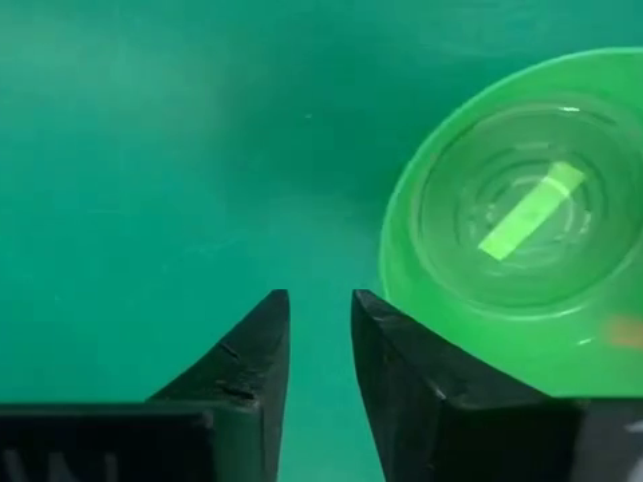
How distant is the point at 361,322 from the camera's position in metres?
0.098

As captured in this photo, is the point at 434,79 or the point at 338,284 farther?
the point at 338,284

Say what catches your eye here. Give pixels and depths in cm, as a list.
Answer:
- green bowl [545, 220]: 17.6 cm

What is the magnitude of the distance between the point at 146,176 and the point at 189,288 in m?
0.059

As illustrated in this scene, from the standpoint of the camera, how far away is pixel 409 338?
0.081m

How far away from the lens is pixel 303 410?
0.237 m

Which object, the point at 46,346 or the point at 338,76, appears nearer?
the point at 338,76

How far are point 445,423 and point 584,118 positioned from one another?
142mm

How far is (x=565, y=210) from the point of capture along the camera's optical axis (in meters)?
0.174

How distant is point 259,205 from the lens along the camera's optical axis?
0.195 metres

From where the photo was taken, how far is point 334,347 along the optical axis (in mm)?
218

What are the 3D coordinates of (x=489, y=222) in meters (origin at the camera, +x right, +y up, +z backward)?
(0.067, 0.007, -0.180)

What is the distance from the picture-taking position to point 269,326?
0.272 ft

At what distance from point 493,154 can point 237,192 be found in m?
0.106

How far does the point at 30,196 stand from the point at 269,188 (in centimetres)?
12.7

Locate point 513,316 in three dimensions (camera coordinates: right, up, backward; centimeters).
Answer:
(8.1, -3.2, -19.1)

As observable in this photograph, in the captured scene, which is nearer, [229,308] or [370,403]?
[370,403]

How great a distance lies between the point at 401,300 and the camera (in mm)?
189
